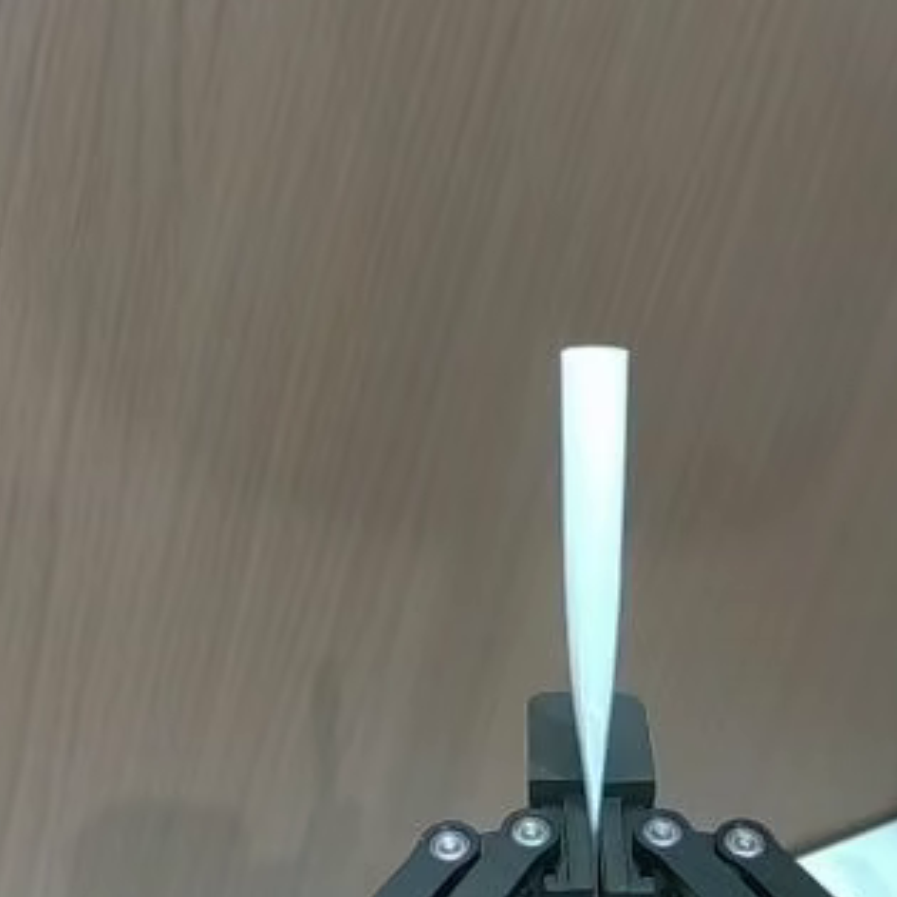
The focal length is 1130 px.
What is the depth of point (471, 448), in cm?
36.3
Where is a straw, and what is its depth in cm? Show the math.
Pixel: (593, 562)
Edges: (595, 345), (595, 861)
Size in the image = 861 − 345 = 516 px
True size ≈ 7.3 cm
Distance from the camera = focal length × true size / size in the image = 1130 × 7.3 / 516 = 16.0 cm
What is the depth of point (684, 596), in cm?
47.4
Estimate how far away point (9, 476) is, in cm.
26.6
